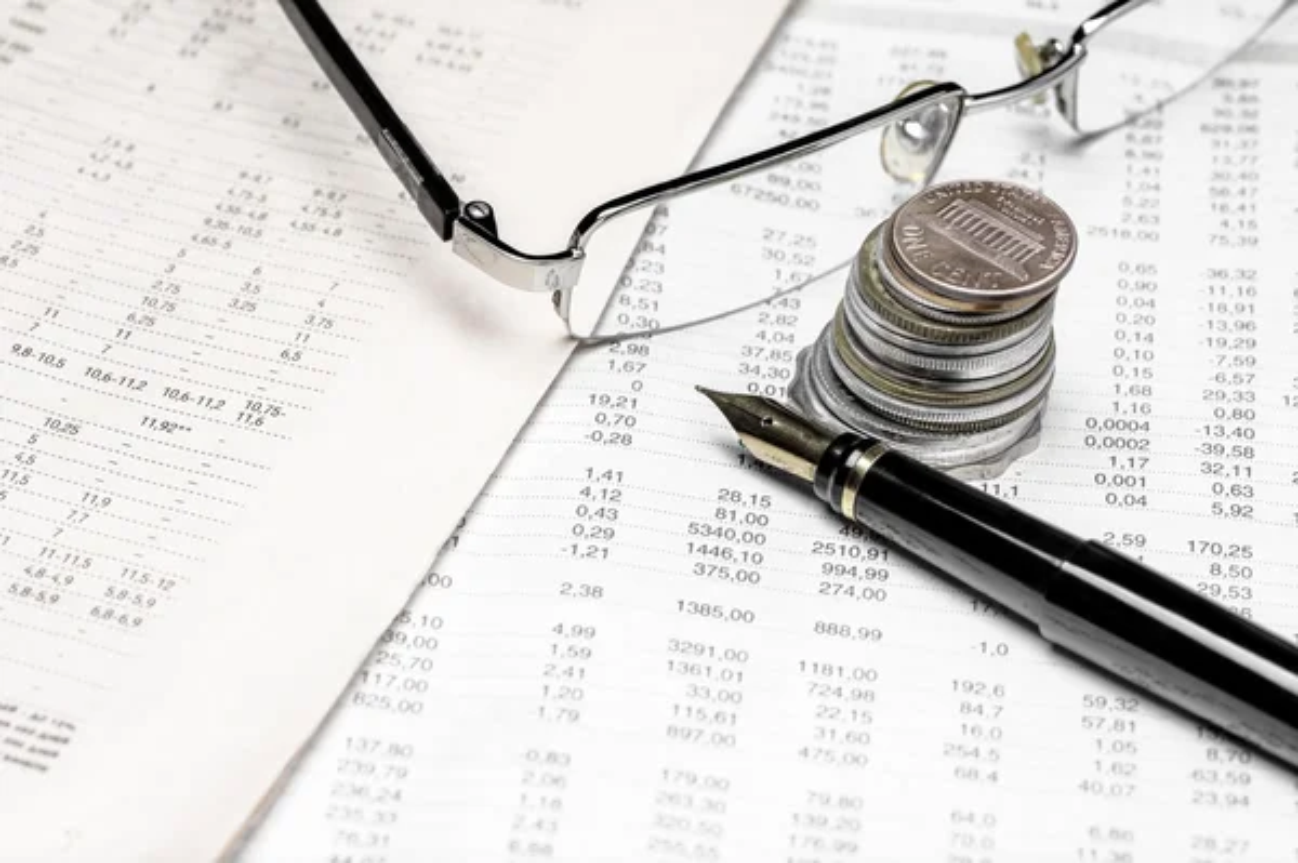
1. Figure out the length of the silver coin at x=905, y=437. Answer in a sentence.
It's about 2.6cm long.
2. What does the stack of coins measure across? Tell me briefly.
Somewhere near 2.9cm.
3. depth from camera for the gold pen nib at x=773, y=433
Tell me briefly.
Somewhere near 24.7cm.
